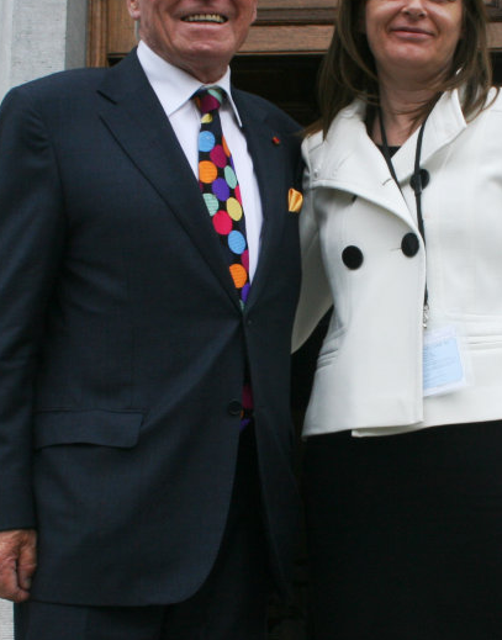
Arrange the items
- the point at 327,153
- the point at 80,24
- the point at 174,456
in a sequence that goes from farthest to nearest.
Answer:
the point at 80,24, the point at 327,153, the point at 174,456

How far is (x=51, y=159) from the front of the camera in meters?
2.31

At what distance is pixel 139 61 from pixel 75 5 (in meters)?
1.86

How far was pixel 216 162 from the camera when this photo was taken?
246 cm

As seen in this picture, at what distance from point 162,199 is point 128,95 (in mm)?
276

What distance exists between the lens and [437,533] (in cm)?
239

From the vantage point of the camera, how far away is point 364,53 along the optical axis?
2853 mm

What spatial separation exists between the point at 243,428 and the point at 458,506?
1.50 feet

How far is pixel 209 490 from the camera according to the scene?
2.25 meters

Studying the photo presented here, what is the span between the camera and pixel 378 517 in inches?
95.7

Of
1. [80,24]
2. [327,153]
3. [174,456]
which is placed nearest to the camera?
[174,456]

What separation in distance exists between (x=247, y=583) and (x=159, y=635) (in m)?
0.20

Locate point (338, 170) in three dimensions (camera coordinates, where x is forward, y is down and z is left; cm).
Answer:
(262, -33, -19)

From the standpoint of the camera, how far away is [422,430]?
2.42 meters

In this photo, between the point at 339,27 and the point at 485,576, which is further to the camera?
the point at 339,27

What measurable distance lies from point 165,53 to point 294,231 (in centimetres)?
46

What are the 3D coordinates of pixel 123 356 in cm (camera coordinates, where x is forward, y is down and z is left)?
(226, 7, 24)

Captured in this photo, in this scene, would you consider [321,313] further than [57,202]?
Yes

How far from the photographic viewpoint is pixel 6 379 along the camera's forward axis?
2.23 metres

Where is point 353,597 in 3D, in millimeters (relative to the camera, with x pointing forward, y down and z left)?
(2441, 568, -209)

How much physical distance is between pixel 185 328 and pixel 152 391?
0.45 feet

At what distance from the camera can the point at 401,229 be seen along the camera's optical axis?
8.20 feet
